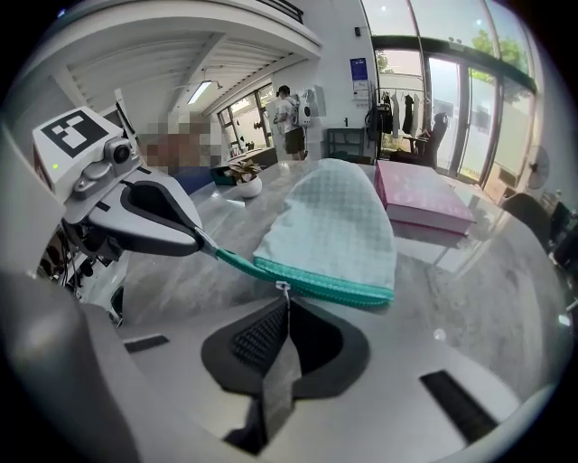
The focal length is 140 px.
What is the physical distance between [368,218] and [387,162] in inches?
11.31

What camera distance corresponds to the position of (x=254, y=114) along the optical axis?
130.65 inches

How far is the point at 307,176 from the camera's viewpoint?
18.3 centimetres

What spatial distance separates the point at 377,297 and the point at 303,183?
0.519 feet

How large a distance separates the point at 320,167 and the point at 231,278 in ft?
0.62

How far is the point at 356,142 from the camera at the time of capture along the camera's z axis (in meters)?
2.30

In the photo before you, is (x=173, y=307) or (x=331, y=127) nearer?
(x=173, y=307)

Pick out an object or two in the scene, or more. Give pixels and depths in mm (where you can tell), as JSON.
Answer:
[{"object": "desk", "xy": [479, 290]}, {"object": "pale teal pouch", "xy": [334, 226], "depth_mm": 149}]

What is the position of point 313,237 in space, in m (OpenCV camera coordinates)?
(0.026, 0.011, 0.146)

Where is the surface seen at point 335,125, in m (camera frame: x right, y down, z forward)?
(0.957, -2.136, 2.368)

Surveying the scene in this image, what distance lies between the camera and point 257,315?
71mm

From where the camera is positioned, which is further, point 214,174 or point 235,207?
point 214,174

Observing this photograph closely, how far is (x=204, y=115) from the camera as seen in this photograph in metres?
3.70

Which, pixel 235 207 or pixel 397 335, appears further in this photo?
pixel 235 207

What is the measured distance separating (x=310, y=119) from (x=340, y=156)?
924 mm

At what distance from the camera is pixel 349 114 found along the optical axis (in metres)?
2.09

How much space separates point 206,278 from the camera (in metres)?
0.16

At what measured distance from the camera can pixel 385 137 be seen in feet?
6.61
